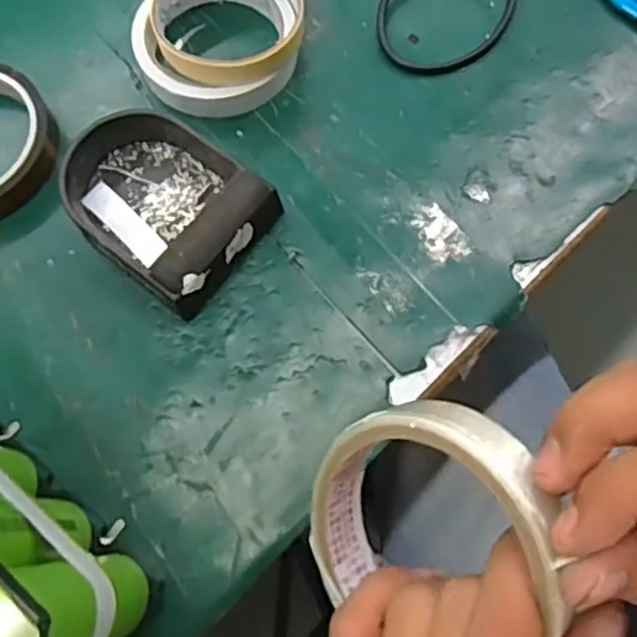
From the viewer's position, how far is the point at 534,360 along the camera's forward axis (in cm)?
51.8

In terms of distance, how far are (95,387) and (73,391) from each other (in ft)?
0.035

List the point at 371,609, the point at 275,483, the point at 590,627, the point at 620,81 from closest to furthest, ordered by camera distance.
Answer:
the point at 590,627
the point at 371,609
the point at 275,483
the point at 620,81

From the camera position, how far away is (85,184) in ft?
1.204

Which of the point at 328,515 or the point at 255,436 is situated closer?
the point at 328,515

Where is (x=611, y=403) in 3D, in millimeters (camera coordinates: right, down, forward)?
(87, 24, 213)

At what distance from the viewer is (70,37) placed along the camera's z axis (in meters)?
0.405

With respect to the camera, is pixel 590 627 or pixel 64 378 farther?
pixel 64 378

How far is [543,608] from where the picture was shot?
8.46 inches

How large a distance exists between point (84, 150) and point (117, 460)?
154 millimetres

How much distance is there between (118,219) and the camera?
0.366 meters

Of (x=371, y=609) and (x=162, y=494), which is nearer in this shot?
(x=371, y=609)

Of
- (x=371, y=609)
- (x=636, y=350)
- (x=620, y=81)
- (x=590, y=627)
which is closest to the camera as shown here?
(x=590, y=627)

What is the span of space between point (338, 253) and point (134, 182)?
0.116m

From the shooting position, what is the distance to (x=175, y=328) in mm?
361

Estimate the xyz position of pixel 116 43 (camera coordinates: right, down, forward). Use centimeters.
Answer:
(-12.2, -16.7, 40.3)

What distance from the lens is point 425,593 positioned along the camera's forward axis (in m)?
0.244

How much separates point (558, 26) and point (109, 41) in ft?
0.899

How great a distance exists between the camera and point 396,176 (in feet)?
1.235

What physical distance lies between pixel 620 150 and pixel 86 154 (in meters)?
0.291

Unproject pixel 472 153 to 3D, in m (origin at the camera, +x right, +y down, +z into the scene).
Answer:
(0.087, -0.094, 0.381)

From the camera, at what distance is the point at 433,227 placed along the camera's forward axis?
1.215 ft

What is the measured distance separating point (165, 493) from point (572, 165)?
0.267m
